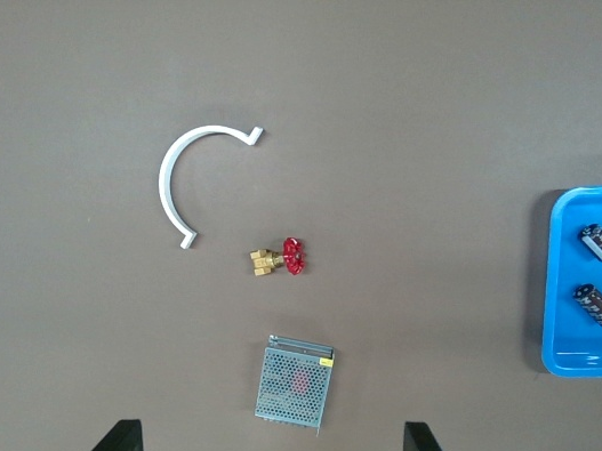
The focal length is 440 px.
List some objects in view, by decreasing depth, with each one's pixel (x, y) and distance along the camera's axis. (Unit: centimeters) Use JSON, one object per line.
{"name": "metal mesh box", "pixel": [294, 384], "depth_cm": 64.2}
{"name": "brass valve", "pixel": [265, 262], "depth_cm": 62.5}
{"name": "white curved plastic handle", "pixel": [168, 162], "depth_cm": 61.4}

